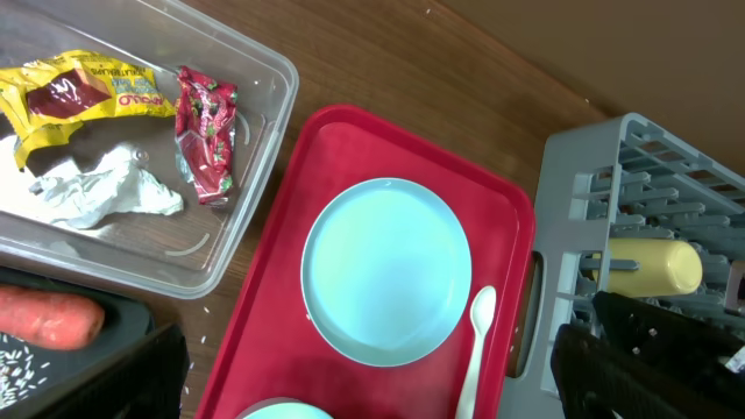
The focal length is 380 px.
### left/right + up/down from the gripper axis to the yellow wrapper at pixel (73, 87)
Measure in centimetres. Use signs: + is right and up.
(-21.5, 3.3)

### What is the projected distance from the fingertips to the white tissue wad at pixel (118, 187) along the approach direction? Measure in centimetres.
19.8

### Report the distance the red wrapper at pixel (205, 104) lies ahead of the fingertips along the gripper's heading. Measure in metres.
0.263

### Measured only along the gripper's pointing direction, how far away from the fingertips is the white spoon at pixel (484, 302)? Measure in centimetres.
26.3

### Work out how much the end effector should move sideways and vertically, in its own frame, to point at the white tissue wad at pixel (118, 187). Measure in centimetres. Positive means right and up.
(-19.9, -4.0)

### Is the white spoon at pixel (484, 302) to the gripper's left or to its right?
right

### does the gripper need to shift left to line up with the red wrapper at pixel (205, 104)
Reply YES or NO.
YES.

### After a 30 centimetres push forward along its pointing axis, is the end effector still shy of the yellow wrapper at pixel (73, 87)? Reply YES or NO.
NO.

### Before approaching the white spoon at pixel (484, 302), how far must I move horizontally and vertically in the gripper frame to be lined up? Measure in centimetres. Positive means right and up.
(12.5, -20.6)

